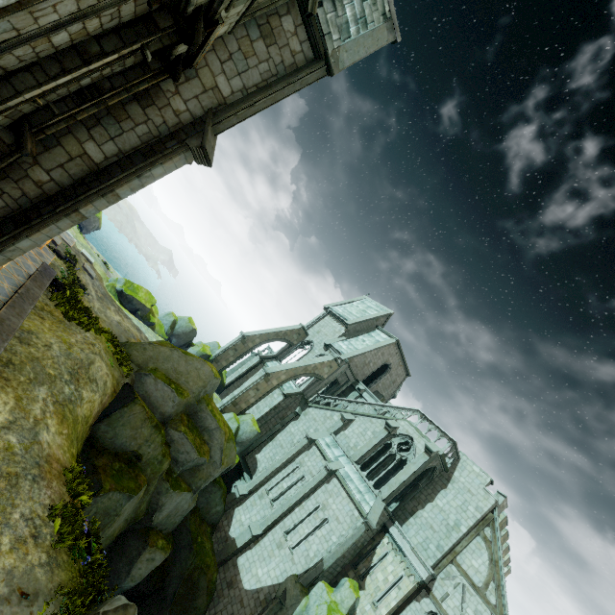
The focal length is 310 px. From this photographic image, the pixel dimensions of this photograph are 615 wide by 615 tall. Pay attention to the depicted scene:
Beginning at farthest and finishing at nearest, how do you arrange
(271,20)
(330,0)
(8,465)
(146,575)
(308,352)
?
(308,352)
(146,575)
(330,0)
(271,20)
(8,465)

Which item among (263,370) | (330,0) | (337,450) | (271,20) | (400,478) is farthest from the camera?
(263,370)

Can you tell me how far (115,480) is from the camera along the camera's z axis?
12.0 meters

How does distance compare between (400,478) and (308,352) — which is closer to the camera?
(400,478)

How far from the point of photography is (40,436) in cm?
875

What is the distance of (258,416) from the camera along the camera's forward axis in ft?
92.8

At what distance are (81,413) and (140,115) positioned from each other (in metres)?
10.6

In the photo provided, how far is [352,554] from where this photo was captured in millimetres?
20688

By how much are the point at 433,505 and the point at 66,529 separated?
22204mm

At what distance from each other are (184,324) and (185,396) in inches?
511

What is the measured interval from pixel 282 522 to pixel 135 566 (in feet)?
31.7

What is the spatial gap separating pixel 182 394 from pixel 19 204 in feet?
38.3

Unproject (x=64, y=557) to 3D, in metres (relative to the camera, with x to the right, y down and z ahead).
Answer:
(-5.59, 5.77, 7.09)

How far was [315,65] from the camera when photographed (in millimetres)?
11055

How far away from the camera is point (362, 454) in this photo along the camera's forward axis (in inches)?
916

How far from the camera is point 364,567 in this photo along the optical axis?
20.3 m

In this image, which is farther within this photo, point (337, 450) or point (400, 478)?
point (337, 450)

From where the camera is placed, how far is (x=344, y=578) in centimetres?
1877

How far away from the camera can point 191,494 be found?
17.5 metres

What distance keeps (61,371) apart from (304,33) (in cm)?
1475

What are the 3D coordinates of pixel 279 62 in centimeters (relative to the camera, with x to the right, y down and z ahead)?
(-98, -846, 1064)

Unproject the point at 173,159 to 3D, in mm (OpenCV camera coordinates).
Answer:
(-4342, -4809, 9961)

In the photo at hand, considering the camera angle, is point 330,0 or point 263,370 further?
point 263,370
